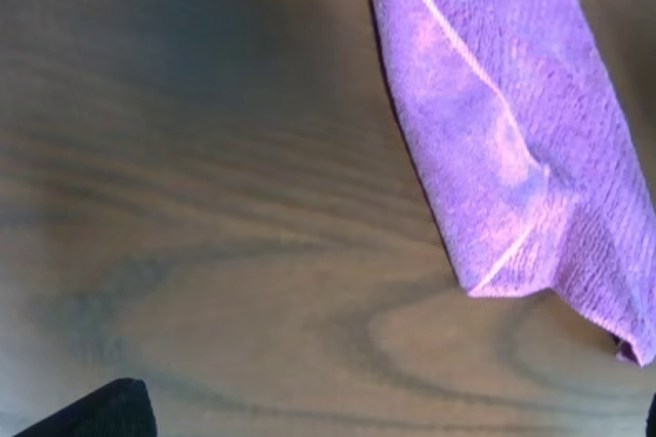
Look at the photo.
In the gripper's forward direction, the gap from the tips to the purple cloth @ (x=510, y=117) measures 19 centimeters.
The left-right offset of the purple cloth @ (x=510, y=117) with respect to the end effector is 6 centimeters right.
